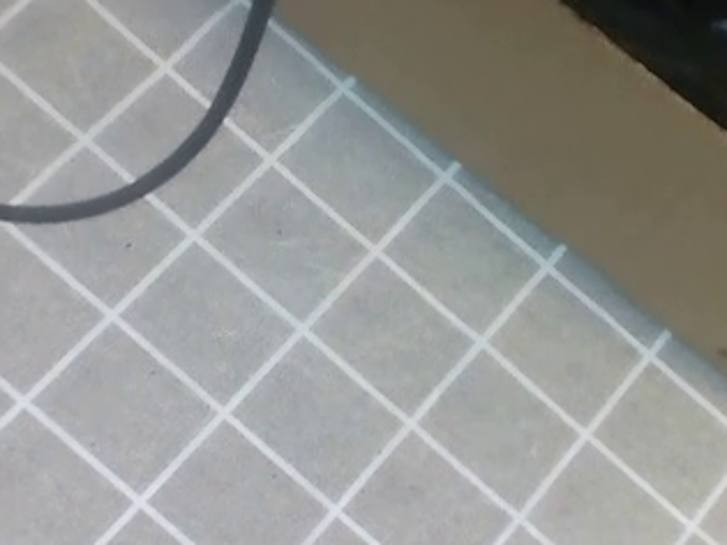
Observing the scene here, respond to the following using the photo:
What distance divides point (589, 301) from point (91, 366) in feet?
0.568

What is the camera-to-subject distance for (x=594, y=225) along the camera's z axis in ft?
1.530

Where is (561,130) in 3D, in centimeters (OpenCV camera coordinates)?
(6.2, -4.5, 43.5)

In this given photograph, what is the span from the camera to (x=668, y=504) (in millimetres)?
469

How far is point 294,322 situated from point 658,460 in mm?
135

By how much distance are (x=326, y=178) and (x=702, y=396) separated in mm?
153

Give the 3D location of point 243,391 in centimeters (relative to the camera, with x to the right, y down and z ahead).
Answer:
(-3.9, 3.9, 45.5)

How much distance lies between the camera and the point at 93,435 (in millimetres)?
442

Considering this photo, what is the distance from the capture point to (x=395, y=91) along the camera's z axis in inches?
19.10

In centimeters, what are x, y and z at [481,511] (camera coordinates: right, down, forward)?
(3.9, 7.9, 45.6)

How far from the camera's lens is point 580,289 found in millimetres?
490

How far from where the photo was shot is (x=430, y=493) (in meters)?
0.455

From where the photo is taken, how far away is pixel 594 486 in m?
0.466

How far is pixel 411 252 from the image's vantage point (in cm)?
48.3

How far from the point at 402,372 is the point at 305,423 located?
0.124ft

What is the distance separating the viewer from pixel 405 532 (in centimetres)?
44.9

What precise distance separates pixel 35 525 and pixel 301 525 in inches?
3.21

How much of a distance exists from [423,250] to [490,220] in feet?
0.091
